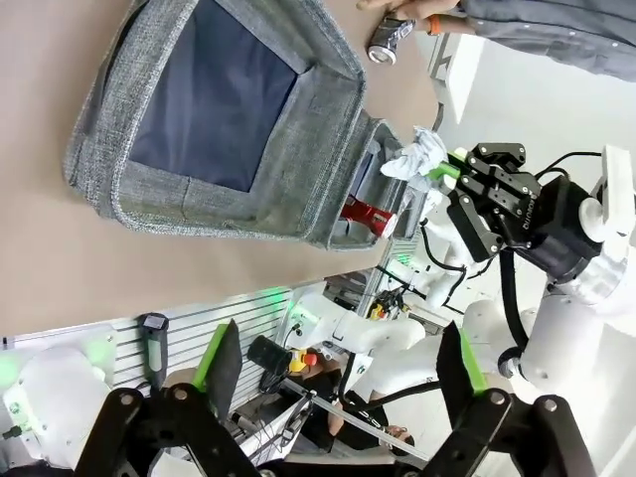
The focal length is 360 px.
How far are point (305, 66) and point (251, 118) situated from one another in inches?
4.10

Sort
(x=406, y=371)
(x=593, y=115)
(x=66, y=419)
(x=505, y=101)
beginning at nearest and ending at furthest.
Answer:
(x=66, y=419) < (x=406, y=371) < (x=593, y=115) < (x=505, y=101)

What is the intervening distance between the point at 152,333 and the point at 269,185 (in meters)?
0.32

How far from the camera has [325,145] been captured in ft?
1.42

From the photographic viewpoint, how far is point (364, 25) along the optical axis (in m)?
0.51

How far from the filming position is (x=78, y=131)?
8.28 inches

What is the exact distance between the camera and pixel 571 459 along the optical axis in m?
0.06

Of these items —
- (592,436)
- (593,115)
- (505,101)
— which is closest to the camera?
(592,436)

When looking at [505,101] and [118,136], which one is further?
[505,101]

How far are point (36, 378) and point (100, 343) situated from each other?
0.13m

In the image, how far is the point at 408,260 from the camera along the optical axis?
8.647 feet

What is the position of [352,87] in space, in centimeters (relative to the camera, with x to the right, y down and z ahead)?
(3.6, -19.3, 42.1)

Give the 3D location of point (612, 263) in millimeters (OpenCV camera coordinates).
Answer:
(275, 20, 264)

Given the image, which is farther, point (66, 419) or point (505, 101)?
point (505, 101)

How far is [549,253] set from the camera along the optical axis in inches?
11.15

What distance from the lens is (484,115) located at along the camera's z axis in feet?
10.93

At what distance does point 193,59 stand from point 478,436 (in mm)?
335

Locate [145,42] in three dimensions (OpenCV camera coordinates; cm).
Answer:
(-10.9, -12.3, 17.9)

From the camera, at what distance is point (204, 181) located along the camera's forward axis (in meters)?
0.36

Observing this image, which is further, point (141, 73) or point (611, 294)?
point (611, 294)

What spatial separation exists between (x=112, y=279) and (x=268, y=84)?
0.881 feet

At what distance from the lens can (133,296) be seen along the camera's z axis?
339mm

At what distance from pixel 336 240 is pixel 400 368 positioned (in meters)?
0.45
